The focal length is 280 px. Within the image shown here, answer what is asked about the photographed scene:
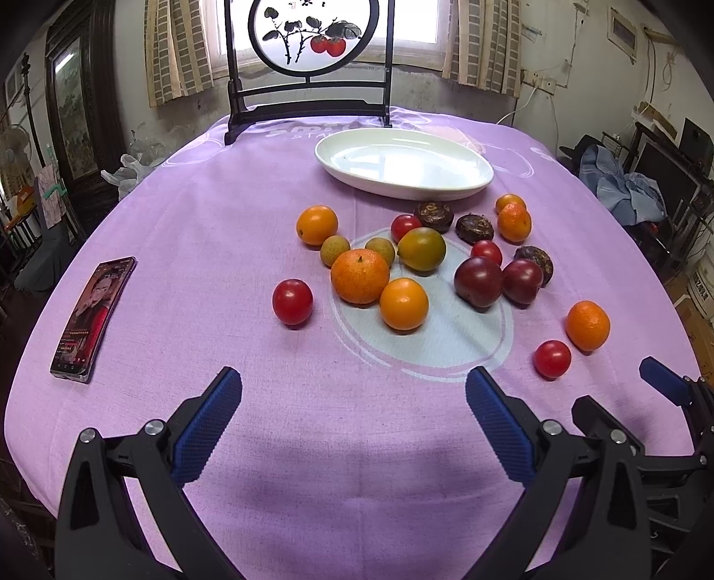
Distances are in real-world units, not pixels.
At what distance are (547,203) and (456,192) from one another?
200 mm

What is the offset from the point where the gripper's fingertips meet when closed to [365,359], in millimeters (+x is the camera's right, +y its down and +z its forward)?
(9, 10, 52)

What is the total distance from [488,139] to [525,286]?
0.479 metres

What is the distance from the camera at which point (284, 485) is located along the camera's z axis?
12.7 cm

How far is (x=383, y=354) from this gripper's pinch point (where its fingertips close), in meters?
0.058

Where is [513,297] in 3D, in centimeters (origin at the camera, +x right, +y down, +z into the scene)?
(13.8, 0.3, 20.7)

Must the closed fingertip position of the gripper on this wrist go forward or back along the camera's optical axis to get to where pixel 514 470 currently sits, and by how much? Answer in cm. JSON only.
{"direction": "back", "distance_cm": 6.9}

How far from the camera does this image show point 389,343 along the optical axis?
0.624 feet

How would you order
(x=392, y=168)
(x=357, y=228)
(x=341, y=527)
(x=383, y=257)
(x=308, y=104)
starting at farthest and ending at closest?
(x=308, y=104) → (x=392, y=168) → (x=357, y=228) → (x=383, y=257) → (x=341, y=527)

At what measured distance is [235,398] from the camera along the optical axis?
102mm

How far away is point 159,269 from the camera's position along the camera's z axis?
0.239 metres

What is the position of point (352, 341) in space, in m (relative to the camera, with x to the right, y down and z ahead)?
(0.000, 0.033, 0.192)

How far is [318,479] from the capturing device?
0.428 feet

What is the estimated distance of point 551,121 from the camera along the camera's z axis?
0.880 metres

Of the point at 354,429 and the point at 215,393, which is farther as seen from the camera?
the point at 354,429

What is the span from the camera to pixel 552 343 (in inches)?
6.39

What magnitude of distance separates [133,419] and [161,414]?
29 mm

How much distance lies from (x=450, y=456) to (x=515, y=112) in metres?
1.392

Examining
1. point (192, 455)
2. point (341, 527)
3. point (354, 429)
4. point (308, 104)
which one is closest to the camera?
point (192, 455)

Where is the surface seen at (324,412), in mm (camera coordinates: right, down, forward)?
(-18, 73, 159)

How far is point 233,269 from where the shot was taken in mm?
238

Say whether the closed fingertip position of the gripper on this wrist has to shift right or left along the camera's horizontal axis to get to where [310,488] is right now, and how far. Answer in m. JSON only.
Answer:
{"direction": "left", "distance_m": 0.024}

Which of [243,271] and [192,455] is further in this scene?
[243,271]

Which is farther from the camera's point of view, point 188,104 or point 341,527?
point 188,104

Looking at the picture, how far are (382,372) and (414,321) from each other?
41 mm

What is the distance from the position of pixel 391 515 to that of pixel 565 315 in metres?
0.227

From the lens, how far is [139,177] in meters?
0.815
